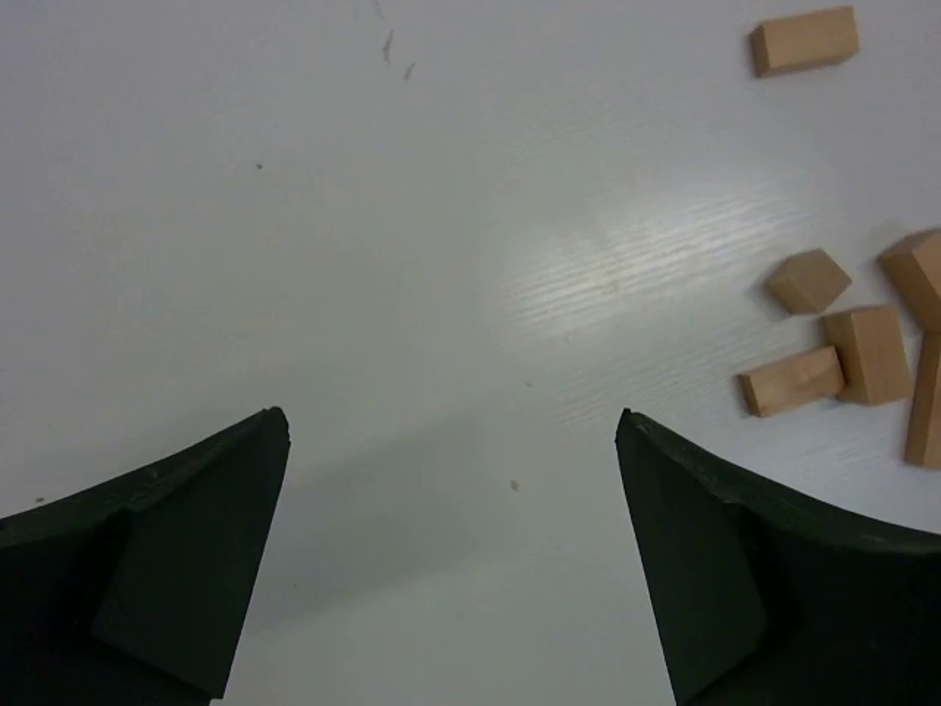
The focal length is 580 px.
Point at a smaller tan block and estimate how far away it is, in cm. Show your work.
Pixel: (863, 334)
Endpoints: (859, 309), (879, 403)
Size in the image = √((879 − 859)² + (403 − 309)²) = 96 px
True size ≈ 5.0 cm
Depth = focal length × true size ÷ size in the image = 580 × 5.0 ÷ 96 = 30.2 cm
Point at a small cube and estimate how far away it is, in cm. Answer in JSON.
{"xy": [909, 264], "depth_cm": 30.5}
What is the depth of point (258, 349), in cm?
30.8
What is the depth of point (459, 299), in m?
0.31
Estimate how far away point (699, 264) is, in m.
0.31
